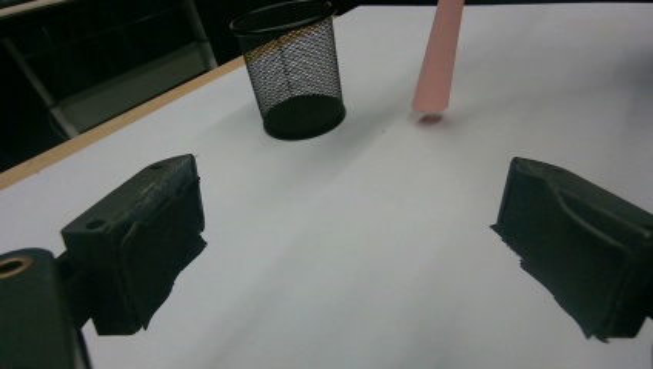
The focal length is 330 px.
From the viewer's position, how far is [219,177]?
0.278m

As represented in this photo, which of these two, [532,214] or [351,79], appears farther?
[351,79]

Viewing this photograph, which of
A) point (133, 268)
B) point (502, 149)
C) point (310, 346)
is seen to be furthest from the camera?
point (502, 149)

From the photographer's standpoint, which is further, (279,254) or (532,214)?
(279,254)

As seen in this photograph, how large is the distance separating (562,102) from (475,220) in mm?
173

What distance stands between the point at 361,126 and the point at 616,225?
0.253 meters

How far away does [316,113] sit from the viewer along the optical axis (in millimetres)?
297

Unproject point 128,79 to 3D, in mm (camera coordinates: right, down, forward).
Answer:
(-937, -499, 1580)

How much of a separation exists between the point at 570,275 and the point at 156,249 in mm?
88

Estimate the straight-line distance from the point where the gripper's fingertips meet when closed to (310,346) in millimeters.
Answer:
85

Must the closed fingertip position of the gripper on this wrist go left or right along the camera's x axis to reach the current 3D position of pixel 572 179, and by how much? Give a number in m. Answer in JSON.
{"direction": "right", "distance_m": 0.047}

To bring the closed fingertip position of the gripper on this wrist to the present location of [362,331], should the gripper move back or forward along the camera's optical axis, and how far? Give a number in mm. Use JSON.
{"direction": "forward", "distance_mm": 45}

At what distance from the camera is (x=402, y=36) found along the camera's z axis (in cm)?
49.3

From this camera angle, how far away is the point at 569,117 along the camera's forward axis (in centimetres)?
26.8

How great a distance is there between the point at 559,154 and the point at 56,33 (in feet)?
6.086

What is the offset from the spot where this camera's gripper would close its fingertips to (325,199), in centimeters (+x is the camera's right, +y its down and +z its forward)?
(-1.0, 0.4, 12.3)

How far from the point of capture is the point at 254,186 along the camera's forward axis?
261 mm

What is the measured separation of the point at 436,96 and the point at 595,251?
0.751 feet

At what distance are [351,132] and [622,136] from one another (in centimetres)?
20.1

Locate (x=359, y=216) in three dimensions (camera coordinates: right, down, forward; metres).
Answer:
(0.023, 0.021, 0.218)

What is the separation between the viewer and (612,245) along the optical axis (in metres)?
0.062

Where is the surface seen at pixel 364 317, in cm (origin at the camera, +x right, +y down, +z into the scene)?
(1.9, 6.6, 16.3)

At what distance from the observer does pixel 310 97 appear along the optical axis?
0.289 metres

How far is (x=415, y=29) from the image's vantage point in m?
0.507

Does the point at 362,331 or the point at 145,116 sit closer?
the point at 362,331

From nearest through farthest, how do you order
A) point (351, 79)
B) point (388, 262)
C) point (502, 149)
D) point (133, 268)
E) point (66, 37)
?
point (133, 268) < point (388, 262) < point (502, 149) < point (351, 79) < point (66, 37)

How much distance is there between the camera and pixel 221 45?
179.5 cm
